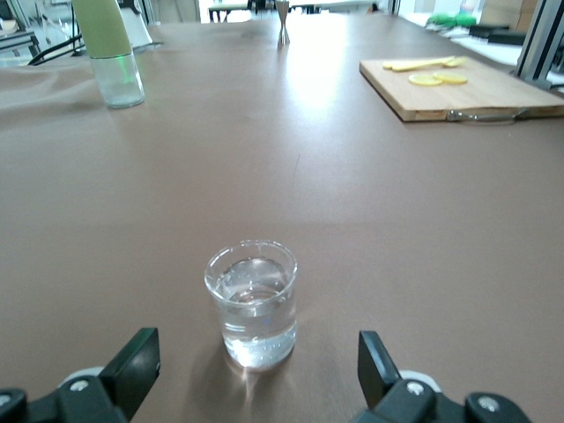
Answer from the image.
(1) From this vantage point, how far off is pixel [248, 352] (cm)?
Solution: ~18.3 cm.
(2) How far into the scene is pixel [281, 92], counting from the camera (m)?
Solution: ~0.631 m.
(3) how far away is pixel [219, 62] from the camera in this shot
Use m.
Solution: ~0.877 m.
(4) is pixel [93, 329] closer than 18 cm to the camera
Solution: Nope.
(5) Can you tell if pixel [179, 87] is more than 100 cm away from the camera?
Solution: Nope.
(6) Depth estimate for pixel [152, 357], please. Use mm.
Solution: ~143 mm.
